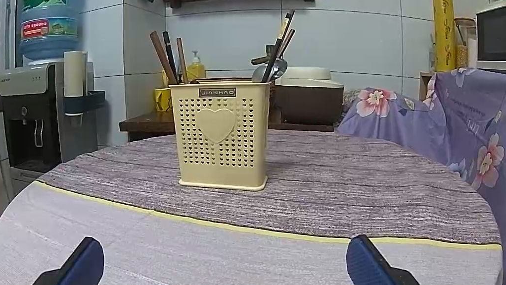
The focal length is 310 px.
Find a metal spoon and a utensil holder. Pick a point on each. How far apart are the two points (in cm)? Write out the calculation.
Metal spoon: pixel (274, 70), depth ≈ 43.2 cm
Utensil holder: pixel (219, 117), depth ≈ 42.2 cm
Difference in the image plane ≈ 10.8 cm
Depth difference = 43.2 − 42.2 = 1.0 cm
Straight-line distance = √(difference in the image plane² + depth difference²) = √(10.8² + 1.0²) = 10.8 cm
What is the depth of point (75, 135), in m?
1.092
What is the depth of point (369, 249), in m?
0.094
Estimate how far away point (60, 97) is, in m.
0.982
